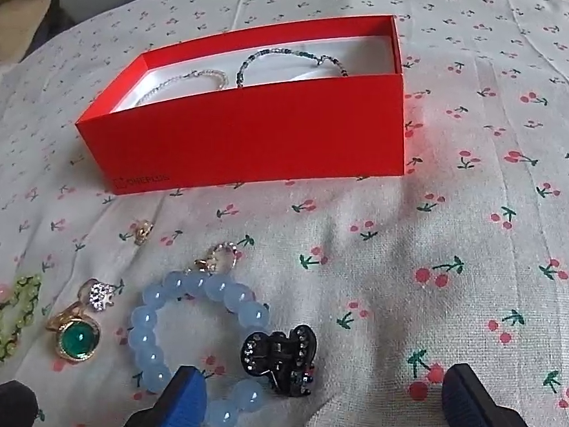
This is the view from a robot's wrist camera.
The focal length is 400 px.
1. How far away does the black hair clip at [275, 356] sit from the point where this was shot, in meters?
0.126
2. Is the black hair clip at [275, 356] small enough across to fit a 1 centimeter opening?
no
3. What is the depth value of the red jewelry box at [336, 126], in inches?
7.0
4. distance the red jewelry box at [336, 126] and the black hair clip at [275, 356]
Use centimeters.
10.9
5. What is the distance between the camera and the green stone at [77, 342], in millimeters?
152
